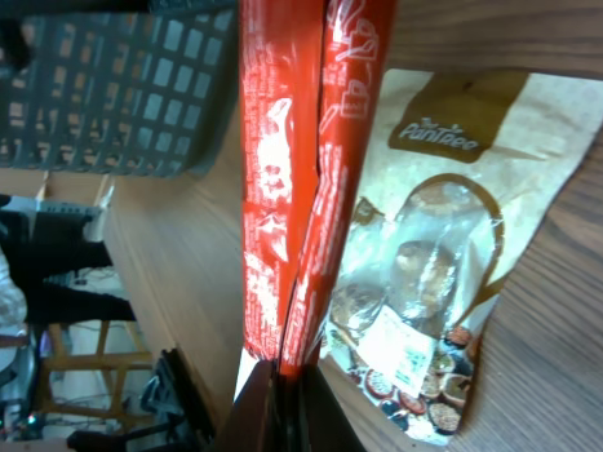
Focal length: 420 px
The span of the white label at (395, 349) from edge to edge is 4.5 centimeters.
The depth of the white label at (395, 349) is 26.0 centimeters.
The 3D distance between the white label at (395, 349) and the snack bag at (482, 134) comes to 13.9 centimeters.
